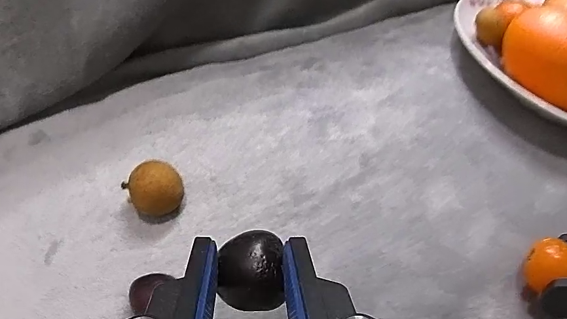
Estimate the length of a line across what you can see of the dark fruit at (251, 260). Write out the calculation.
Actual size ≈ 2.6 cm
Edges: (251, 230), (251, 311)
Size in pixels = 311 − 230 = 81 px
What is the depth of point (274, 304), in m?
0.120
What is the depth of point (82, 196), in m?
0.202
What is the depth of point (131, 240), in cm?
18.1
